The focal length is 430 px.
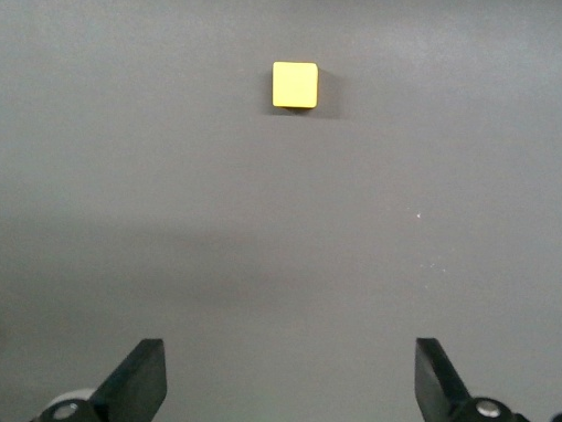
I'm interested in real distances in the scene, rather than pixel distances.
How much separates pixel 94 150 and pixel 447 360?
57.2 centimetres

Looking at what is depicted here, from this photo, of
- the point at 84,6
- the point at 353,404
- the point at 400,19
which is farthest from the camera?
the point at 353,404

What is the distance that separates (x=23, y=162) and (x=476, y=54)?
619mm

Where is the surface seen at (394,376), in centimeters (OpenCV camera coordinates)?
(16.7, 24.2, 61.8)

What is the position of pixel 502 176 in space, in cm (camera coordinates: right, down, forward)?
(28.9, -4.5, 53.7)

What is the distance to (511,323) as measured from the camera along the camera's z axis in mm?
580

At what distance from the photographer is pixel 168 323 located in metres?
0.64

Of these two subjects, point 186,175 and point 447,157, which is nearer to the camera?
point 447,157

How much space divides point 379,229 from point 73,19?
482mm

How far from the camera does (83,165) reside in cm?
60.1

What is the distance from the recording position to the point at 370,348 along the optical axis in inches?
24.13

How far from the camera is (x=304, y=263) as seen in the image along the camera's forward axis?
1.955 ft

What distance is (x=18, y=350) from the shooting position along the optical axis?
68.1 cm

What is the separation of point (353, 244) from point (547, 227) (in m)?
0.26

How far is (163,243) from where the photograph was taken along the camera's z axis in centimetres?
61.3

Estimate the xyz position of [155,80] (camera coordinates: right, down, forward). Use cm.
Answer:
(-16.3, -17.0, 56.3)

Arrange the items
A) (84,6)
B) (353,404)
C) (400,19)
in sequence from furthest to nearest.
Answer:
(353,404)
(84,6)
(400,19)

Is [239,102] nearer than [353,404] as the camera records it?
Yes

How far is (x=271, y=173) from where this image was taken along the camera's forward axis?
22.54 inches

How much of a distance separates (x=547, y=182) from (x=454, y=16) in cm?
24.5

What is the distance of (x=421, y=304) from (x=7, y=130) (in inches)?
24.37

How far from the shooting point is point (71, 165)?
0.60 m

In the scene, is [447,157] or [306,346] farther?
[306,346]
